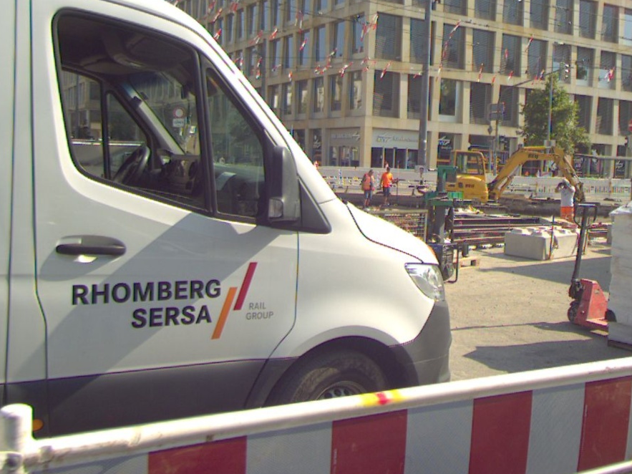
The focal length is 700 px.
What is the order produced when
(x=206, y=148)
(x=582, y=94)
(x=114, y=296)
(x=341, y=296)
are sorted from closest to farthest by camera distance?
1. (x=114, y=296)
2. (x=206, y=148)
3. (x=341, y=296)
4. (x=582, y=94)

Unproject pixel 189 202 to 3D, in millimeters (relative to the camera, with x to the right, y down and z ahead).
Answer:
(-516, -135, 2929)

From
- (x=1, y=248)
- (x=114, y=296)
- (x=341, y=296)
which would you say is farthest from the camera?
(x=341, y=296)

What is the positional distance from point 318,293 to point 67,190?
115cm

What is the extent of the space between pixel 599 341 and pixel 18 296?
5.41 meters

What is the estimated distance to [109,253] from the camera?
2707 mm

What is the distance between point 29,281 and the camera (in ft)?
8.56

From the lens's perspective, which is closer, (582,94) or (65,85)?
(65,85)

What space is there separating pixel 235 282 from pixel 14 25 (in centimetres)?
126

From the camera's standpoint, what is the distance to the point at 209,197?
9.65ft

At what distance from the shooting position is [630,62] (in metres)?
59.0

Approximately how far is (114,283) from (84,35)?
3.03 ft

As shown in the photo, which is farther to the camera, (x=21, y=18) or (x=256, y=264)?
(x=256, y=264)

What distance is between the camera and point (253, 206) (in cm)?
304

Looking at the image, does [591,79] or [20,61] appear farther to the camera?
[591,79]

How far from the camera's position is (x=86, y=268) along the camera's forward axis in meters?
2.70

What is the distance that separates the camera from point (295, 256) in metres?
3.15

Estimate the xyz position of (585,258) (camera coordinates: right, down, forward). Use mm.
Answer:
(4680, 351, 11960)

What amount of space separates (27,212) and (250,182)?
870 millimetres

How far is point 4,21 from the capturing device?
2.53 meters

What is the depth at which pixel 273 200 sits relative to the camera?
9.61 ft

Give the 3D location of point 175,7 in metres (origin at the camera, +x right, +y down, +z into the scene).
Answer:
(-0.56, -0.89, 2.83)

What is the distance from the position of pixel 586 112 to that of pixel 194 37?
5936 cm
